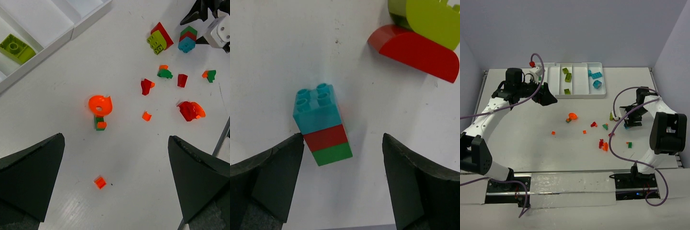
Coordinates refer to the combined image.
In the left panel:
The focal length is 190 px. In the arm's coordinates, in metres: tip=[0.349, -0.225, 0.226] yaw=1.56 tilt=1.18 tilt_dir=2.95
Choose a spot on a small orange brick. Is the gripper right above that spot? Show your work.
Small orange brick: at (100, 182)
Spot straight below the gripper: (73, 153)
Offset right in the picture ≈ 0.052 m
Offset up in the picture ≈ -0.051 m
Picture right, in the arm's axes = (cos(yaw), sin(yaw)) = (cos(1.56), sin(1.56)) = (0.011, 1.000)
Picture up, in the arm's axes = (-sin(yaw), cos(yaw)) = (-1.000, 0.011)
Move = offset right · picture right + offset up · picture up = 0.052 · (0.011, 1.000) + (-0.051) · (-1.000, 0.011) = (0.052, 0.051) m
Target = tip + move = (0.349, -0.225) + (0.052, 0.051) = (0.401, -0.174) m
Length of the move = √(0.052² + 0.051²) = 0.073 m
Lined up (within 0.02 m)? 0.073 ≥ 0.02, so no
